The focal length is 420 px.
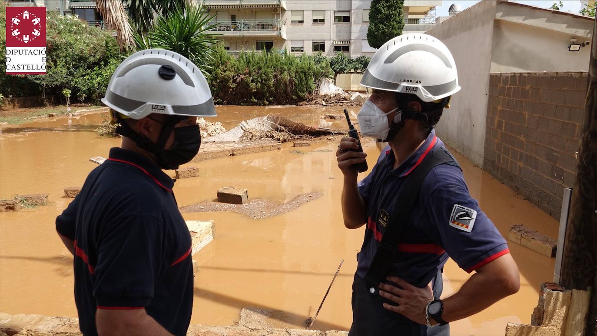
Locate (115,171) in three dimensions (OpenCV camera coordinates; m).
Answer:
(-0.65, 0.01, 1.49)

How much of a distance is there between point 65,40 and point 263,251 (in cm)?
2183

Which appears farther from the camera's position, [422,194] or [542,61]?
[542,61]

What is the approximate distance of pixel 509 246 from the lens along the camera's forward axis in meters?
5.54

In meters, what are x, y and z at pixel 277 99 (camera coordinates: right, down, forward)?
(-1.19, -3.96, 24.36)

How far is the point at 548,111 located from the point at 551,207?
1.52 metres

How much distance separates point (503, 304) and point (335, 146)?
29.6 ft

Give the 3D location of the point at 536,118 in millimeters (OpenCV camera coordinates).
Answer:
(4042, -834, 7180)

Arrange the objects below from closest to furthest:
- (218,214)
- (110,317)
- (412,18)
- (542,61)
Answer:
(110,317), (218,214), (542,61), (412,18)

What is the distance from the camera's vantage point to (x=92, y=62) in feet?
78.3

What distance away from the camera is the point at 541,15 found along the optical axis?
8.41 meters

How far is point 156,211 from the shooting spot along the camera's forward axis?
141cm

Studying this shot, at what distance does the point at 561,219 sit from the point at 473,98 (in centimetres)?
828

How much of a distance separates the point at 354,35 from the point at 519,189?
119 ft

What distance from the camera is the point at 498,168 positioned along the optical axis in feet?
29.0

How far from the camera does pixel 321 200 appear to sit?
306 inches

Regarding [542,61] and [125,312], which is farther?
[542,61]

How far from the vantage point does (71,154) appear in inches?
470

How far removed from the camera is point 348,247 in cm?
568

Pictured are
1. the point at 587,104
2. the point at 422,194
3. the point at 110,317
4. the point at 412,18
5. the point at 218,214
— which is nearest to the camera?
the point at 110,317

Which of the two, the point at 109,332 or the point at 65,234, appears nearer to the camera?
the point at 109,332

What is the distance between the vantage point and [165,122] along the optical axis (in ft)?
5.47

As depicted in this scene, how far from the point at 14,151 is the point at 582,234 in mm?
13879
